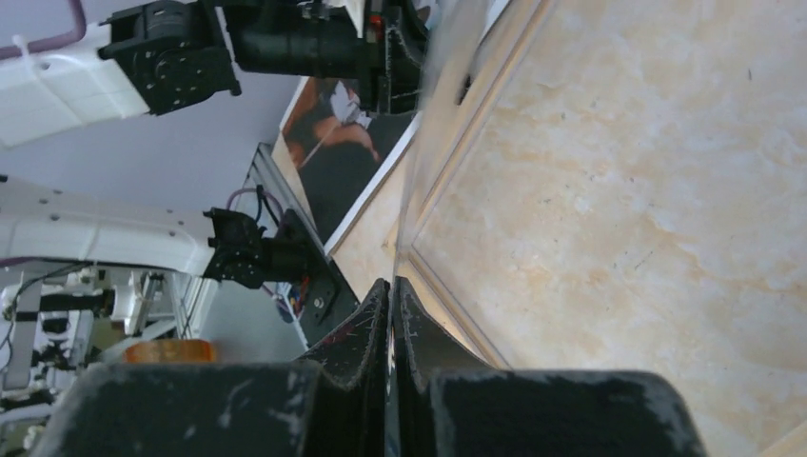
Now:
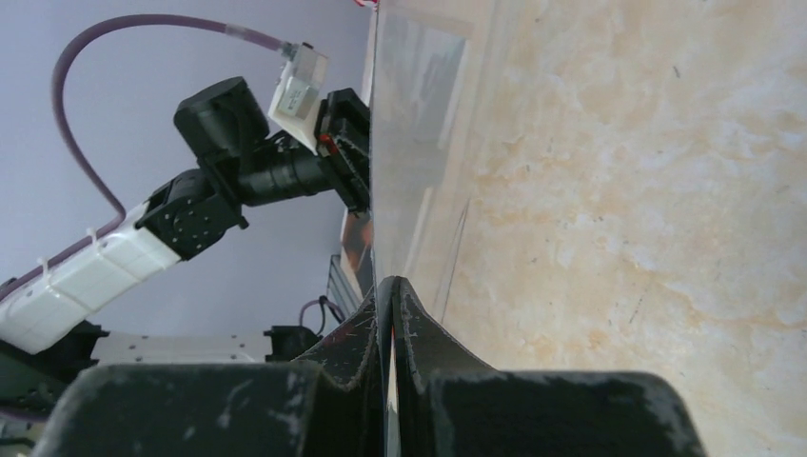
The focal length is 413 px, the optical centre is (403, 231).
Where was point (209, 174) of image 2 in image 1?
[213, 18]
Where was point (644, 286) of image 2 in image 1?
[658, 242]
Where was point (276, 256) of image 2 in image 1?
[197, 129]
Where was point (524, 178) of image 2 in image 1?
[557, 124]
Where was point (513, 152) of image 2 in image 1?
[549, 96]
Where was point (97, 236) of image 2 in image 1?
[29, 50]
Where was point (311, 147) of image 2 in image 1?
[359, 26]
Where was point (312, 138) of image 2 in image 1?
[362, 16]
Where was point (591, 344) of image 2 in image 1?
[590, 279]
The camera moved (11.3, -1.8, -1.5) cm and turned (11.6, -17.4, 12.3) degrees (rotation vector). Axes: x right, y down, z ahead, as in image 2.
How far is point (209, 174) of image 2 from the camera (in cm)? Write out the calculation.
In image 1: (213, 18)
Lens distortion: small
Without the rotation = (213, 18) rotated by (-11.6, 17.4, -12.3) degrees = (331, 154)
Parallax in x = 331 - 209 = 122 px
Pixels from centre = 331 - 403 = -72 px
Depth = (focal length · move right - pixels from centre · move ahead) / parallax = (413 · 11.3 - (-72) · (-1.5)) / 122 = (4666.9 - 108) / 122 = 4558.9 / 122 = 37.4 cm
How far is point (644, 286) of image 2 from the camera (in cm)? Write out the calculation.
In image 1: (658, 242)
Lens distortion: small
Without the rotation = (658, 242) rotated by (-11.6, 17.4, -12.3) degrees = (890, 254)
Parallax in x = 890 - 644 = 246 px
Pixels from centre = 890 - 403 = 487 px
Depth = (focal length · move right - pixels from centre · move ahead) / parallax = (413 · 11.3 - 487 · (-1.5)) / 246 = (4666.9 - (-730.5)) / 246 = 5397.4 / 246 = 21.9 cm
